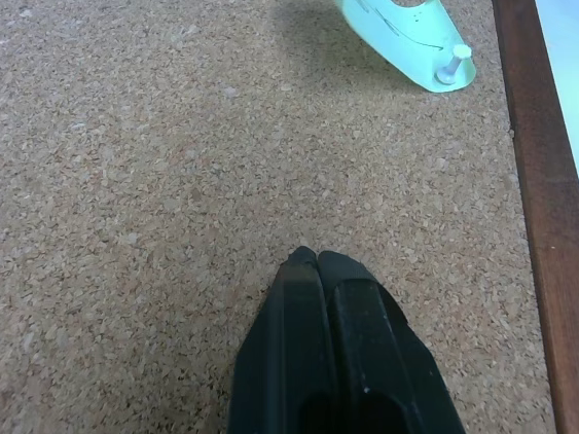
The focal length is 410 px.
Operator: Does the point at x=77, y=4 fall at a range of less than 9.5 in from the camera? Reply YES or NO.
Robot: YES.
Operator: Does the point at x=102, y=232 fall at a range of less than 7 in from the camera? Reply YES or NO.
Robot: YES.
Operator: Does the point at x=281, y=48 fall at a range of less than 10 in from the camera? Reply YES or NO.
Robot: YES.
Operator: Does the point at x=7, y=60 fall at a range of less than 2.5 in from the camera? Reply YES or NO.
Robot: NO.
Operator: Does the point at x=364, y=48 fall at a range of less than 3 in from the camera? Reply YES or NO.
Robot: NO.
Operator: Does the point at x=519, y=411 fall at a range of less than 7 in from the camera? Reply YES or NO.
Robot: YES.
